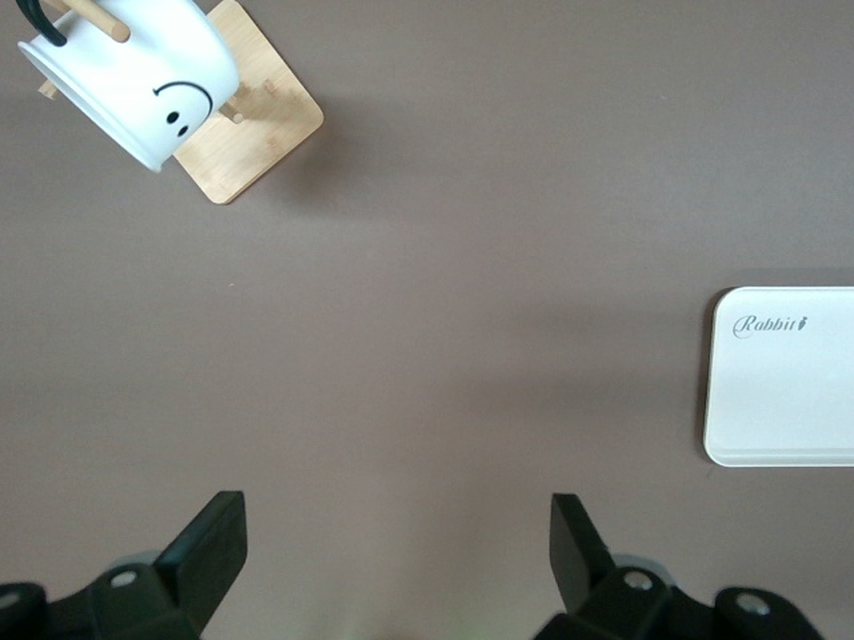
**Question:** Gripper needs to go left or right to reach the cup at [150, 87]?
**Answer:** Left

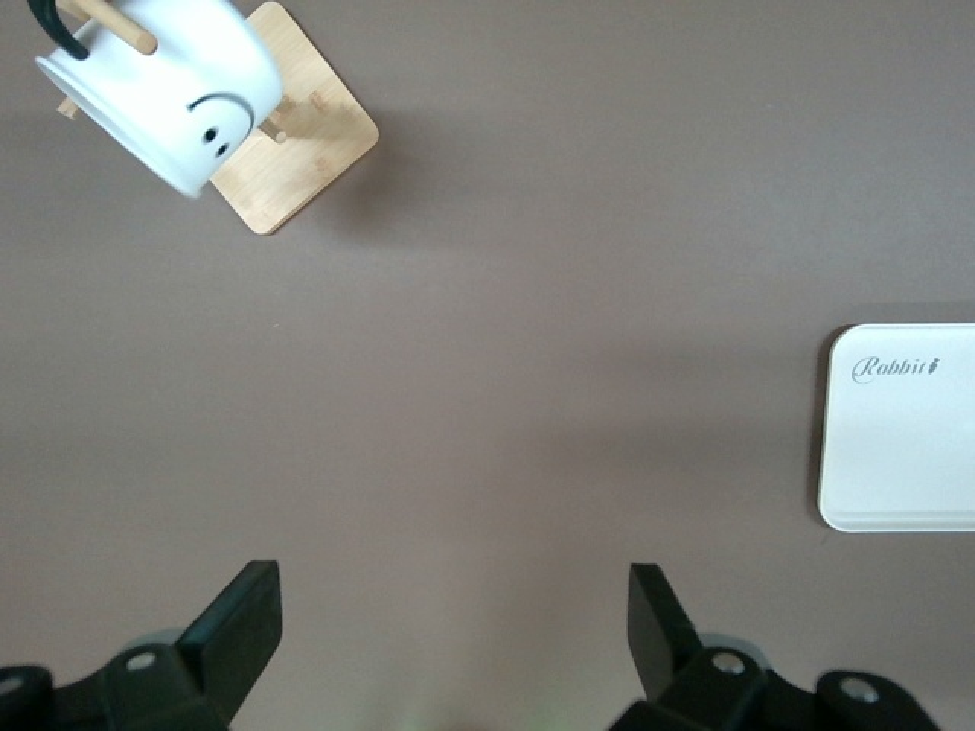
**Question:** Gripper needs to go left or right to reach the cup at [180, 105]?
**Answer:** Left

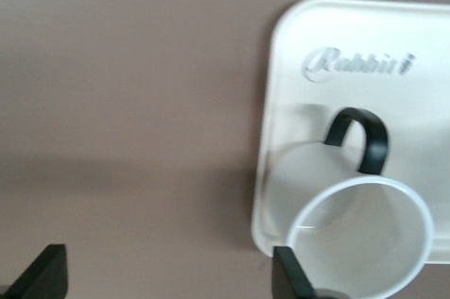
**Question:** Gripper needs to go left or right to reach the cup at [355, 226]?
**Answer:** Right

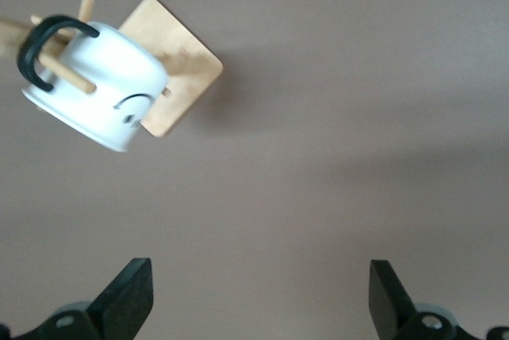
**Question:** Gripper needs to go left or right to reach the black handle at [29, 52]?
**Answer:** Left

